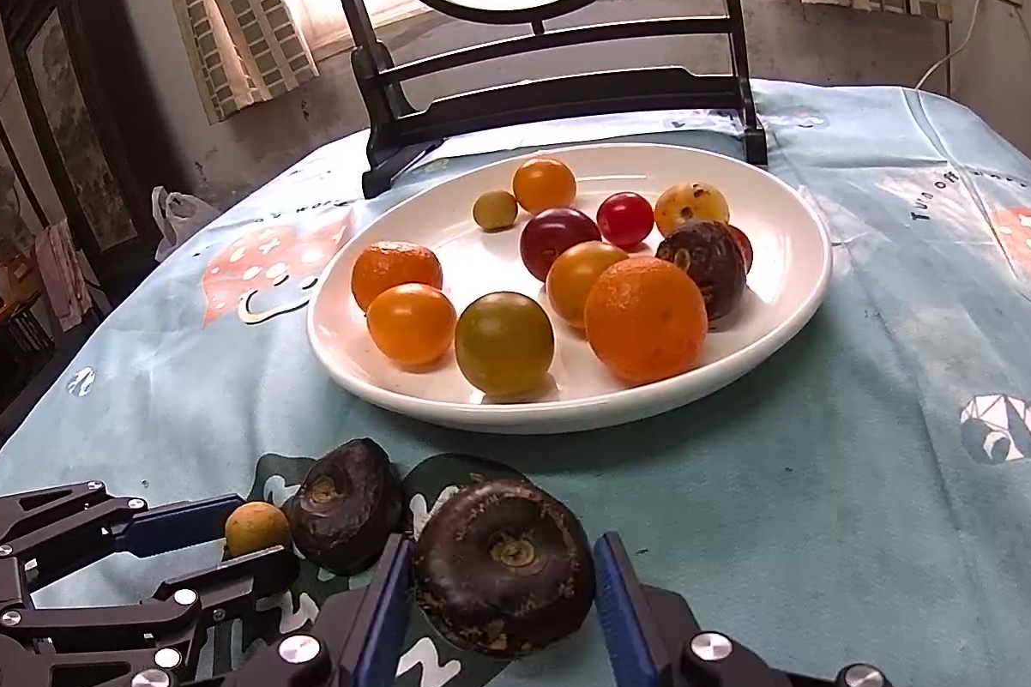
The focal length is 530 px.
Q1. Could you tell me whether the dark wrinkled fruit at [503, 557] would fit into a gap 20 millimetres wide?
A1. no

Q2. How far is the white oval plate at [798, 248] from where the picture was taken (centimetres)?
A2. It's roughly 21.1 centimetres from the lens.

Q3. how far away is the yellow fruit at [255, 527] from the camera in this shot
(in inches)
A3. I'd say 6.9 inches.

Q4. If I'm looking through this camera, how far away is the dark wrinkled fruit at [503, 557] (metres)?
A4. Roughly 0.114 metres from the viewpoint.

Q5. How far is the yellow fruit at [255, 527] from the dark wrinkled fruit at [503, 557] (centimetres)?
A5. Estimated: 11.1 centimetres.

